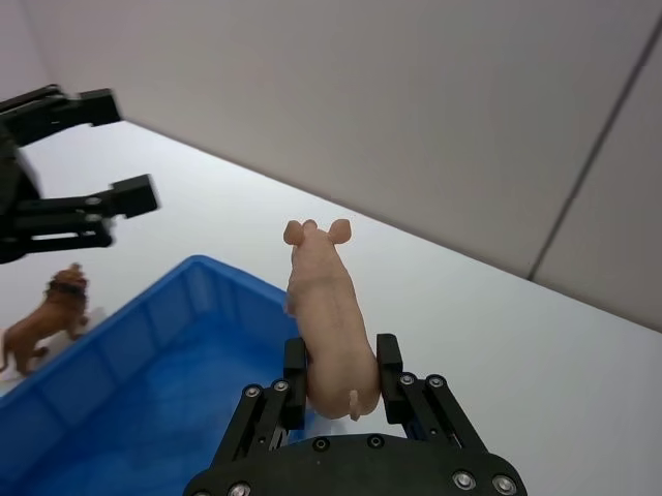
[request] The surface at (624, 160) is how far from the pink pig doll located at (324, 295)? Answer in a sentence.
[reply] From the pink pig doll located at (324, 295) to the surface at (624, 160) it is 0.37 metres.
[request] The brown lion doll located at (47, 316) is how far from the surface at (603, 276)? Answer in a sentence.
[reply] The estimated distance from the brown lion doll located at (47, 316) to the surface at (603, 276) is 0.56 metres.
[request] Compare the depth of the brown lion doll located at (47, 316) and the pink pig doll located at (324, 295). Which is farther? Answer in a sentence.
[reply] Of the brown lion doll located at (47, 316) and the pink pig doll located at (324, 295), the one sitting further away is the brown lion doll.
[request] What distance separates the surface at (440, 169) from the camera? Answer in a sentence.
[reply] In this image, the depth of the surface at (440, 169) is roughly 0.49 metres.
